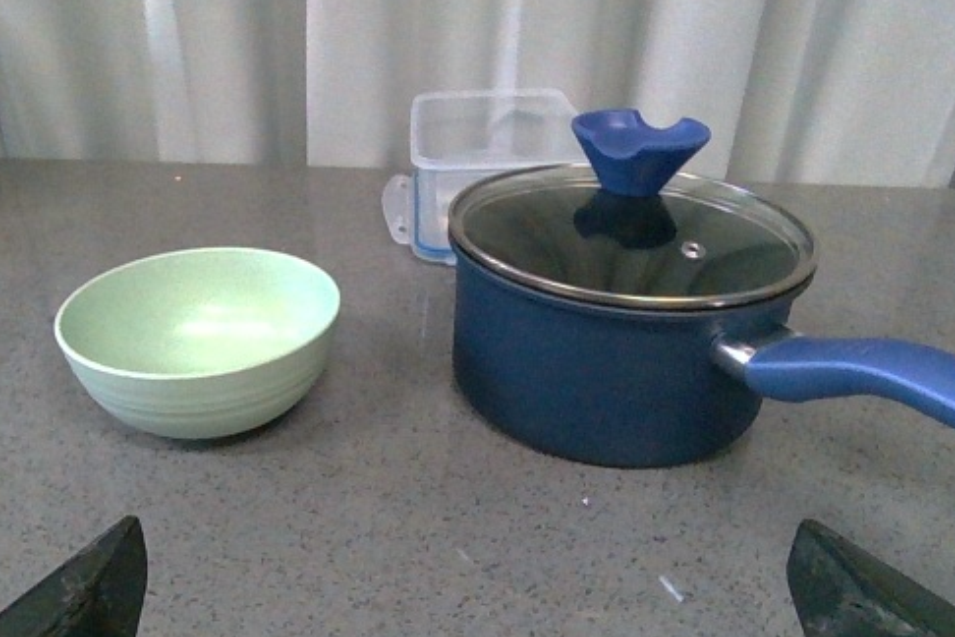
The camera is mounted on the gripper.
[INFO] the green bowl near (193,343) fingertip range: 13.6 inches
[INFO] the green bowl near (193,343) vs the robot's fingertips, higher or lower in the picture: higher
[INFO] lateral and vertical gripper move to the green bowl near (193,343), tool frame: 4.5 inches to the left / 5.3 inches down
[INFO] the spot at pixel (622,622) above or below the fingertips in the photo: below
